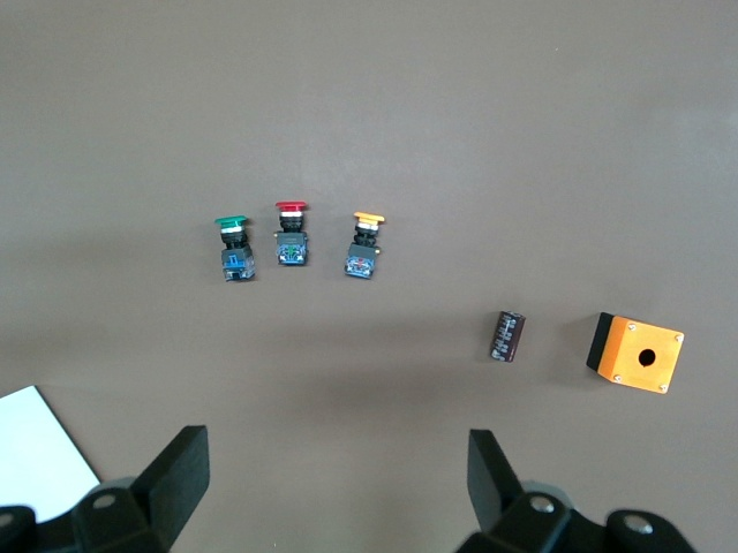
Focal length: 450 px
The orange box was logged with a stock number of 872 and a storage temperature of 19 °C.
Prompt: Estimate the camera's range to the orange box at pixel (x=638, y=351).
Response: roughly 0.529 meters

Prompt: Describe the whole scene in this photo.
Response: Several small electrical-looking parts lie spread out on a plain grey surface, including three push-button switches with colored caps, a dark cylinder with pale printing and an orange box with a black base. Black gripper parts reach in from the bottom edge, and part of a pale flat panel shows at the lower left.

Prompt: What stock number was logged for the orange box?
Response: 872

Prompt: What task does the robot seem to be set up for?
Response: Picking up or sorting small parts

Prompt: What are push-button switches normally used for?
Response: Controlling an electrical circuit

Prompt: Give an estimate of the distance between the black cylinder at pixel (x=507, y=335) and the green button at pixel (x=234, y=248).
Response: roughly 0.358 meters

